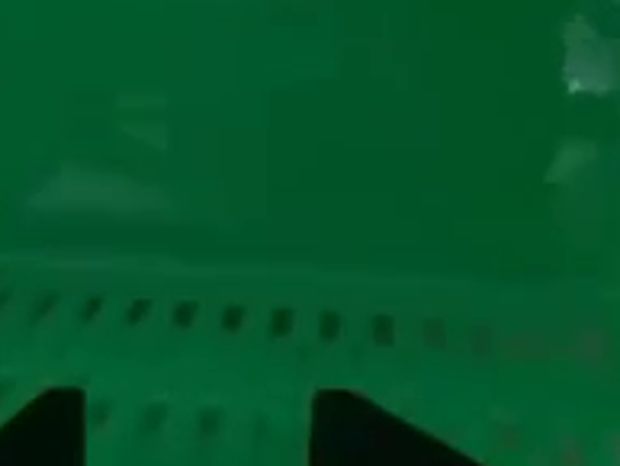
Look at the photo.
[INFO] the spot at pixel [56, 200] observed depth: 0.195m.
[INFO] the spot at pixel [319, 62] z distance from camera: 0.188m.
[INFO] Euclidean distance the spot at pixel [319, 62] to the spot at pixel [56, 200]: 0.056m.
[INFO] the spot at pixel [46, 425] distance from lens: 0.091m.
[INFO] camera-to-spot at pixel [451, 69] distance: 0.187m.
